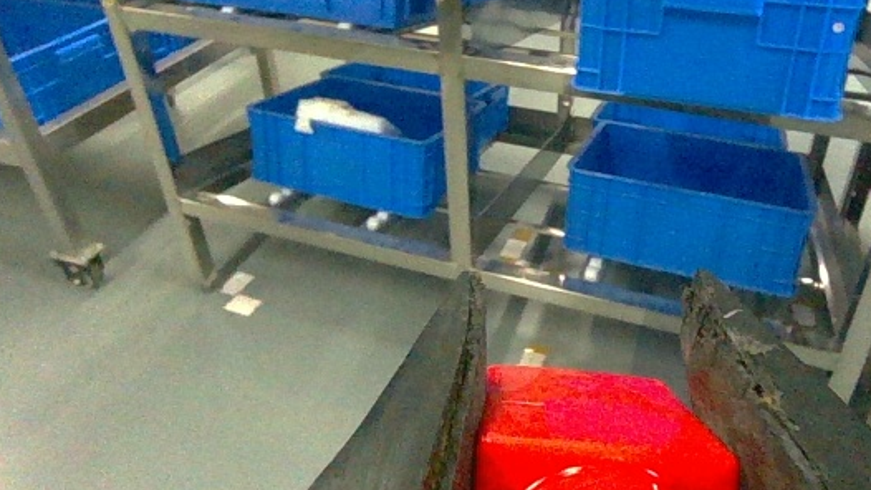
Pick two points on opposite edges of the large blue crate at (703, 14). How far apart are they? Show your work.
Physical size ≈ 30.3 cm
Endpoints: (581, 0), (854, 32)
Size in the image = √((854 - 581)² + (32 - 0)²) = 275 px
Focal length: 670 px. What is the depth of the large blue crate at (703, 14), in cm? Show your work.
Depth = focal length · physical size / size in the image = 670 · 30.3 / 275 = 73.8 cm
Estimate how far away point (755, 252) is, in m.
1.129
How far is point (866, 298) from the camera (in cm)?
96.3
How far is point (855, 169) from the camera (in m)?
1.587
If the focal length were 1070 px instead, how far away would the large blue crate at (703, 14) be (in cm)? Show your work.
Depth = focal length · physical size / size in the image = 1070 · 30.3 / 275 = 117.9 cm
